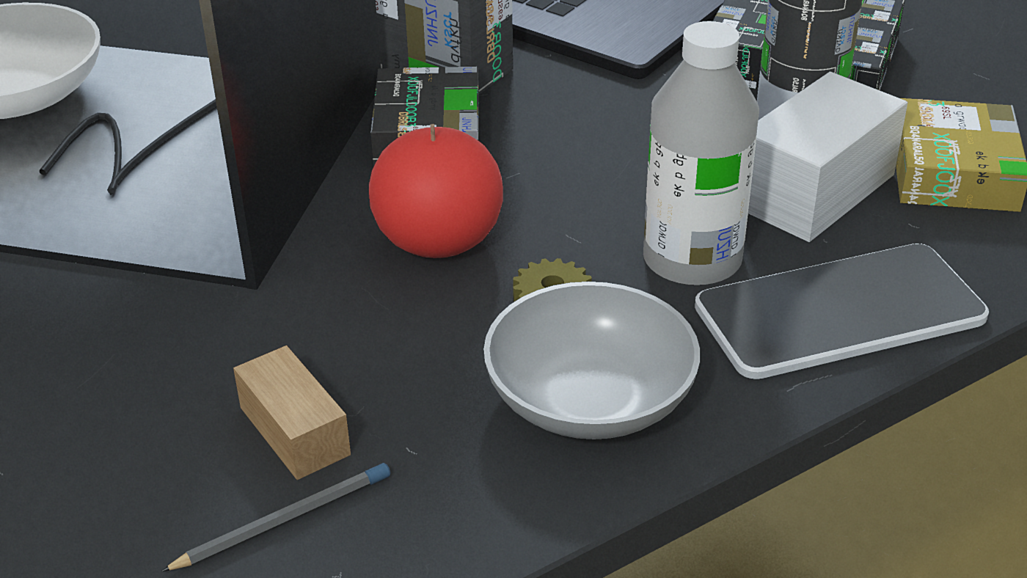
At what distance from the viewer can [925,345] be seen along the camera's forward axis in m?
0.79

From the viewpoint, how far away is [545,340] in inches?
30.58

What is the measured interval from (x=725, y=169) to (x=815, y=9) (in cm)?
16.8

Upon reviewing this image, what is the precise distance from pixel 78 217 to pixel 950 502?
1.00 meters

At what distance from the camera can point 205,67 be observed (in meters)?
1.03

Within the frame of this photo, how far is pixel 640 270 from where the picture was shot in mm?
842

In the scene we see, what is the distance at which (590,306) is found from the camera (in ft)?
2.57

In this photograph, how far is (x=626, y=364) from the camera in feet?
2.52

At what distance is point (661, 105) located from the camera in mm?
780

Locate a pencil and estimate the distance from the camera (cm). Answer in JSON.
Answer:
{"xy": [280, 517], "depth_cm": 68.2}

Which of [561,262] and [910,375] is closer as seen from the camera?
[910,375]

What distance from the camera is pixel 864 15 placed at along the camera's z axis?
102.2cm

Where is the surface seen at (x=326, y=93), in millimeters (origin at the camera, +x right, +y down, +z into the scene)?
(-121, -126, 902)

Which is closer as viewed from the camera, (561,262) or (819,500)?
(561,262)

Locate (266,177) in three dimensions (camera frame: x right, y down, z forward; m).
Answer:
(-0.145, -0.065, 0.822)

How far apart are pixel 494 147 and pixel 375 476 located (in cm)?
31.7

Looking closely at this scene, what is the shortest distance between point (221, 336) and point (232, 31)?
0.569 feet

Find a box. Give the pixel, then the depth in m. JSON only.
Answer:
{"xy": [423, 102], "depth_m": 0.943}

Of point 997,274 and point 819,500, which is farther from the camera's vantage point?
point 819,500
